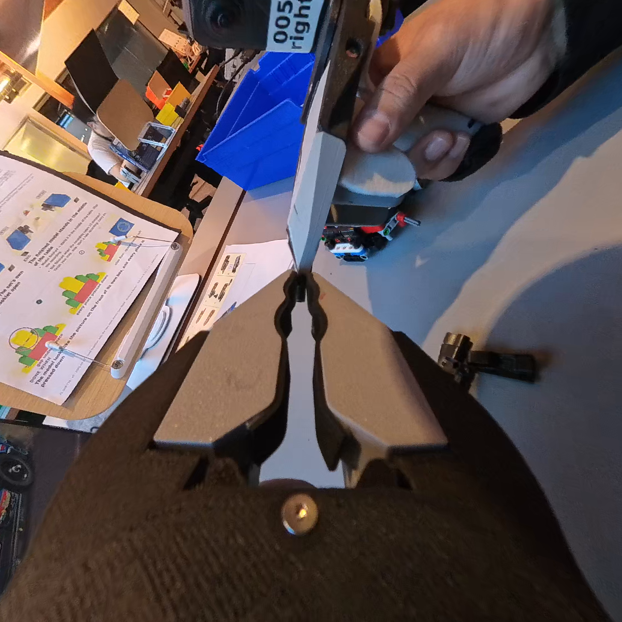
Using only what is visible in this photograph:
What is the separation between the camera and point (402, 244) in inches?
10.24

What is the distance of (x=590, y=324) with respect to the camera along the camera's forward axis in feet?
0.513

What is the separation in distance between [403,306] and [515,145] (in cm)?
14.7

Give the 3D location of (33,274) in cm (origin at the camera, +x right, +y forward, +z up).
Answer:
(-38.2, 40.5, 5.2)

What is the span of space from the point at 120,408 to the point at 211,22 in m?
0.213

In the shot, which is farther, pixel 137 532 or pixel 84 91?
pixel 84 91

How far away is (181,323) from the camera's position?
1.694 feet

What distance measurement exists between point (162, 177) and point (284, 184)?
1.700m

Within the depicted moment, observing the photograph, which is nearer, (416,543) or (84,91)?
(416,543)

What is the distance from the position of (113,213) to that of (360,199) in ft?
1.530

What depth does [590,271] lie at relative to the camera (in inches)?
6.52

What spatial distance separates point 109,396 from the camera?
395 mm

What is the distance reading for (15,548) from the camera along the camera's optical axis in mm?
372

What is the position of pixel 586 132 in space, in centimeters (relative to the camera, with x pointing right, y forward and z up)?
(17.8, 19.7, 11.6)

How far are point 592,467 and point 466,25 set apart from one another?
0.689 ft

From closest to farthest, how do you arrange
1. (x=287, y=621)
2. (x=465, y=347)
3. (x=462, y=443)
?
(x=287, y=621) < (x=462, y=443) < (x=465, y=347)

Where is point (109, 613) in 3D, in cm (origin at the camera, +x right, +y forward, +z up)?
(-2.7, 4.1, -4.0)

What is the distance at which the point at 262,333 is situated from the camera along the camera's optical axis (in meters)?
0.094

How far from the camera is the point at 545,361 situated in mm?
162

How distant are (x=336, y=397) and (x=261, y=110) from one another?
0.650 metres

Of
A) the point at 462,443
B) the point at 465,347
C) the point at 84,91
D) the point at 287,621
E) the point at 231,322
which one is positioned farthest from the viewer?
the point at 84,91

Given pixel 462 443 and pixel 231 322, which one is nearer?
pixel 462 443

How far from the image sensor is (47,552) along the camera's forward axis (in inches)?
1.93
